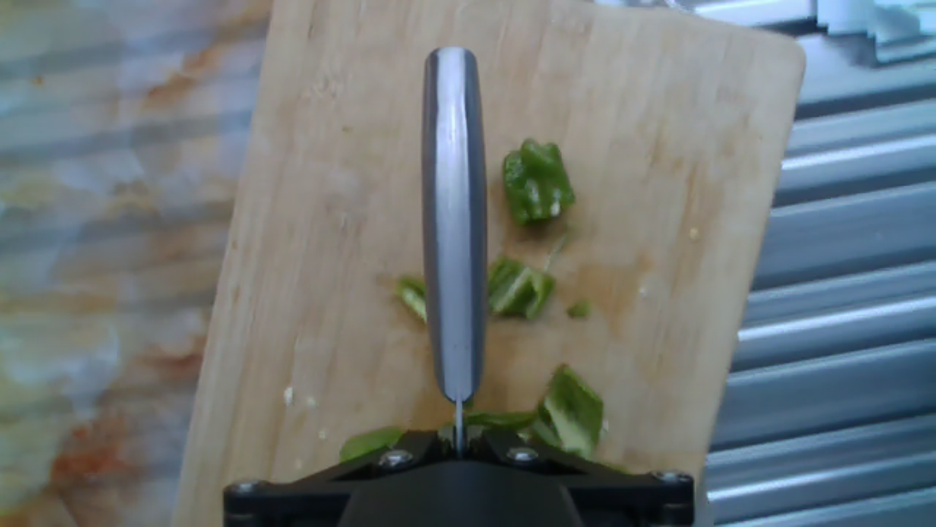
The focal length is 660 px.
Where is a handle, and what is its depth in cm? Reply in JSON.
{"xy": [454, 129], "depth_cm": 15.3}
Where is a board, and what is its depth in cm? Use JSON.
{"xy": [658, 90], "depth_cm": 29.5}
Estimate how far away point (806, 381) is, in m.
0.330
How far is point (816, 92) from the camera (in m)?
0.317
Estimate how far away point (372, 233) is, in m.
0.297
